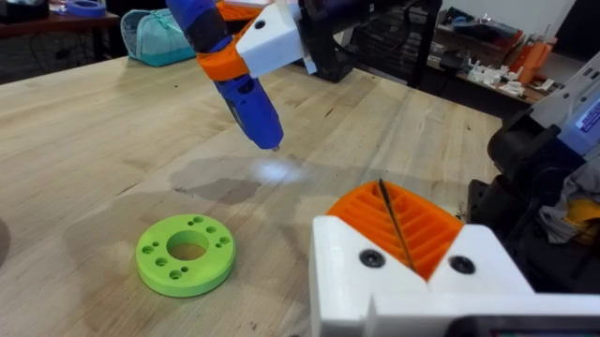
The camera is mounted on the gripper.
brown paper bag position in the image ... Can't see any brown paper bag.
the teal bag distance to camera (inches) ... 25.0
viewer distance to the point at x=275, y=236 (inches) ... 14.8
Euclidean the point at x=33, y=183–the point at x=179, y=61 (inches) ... 16.3
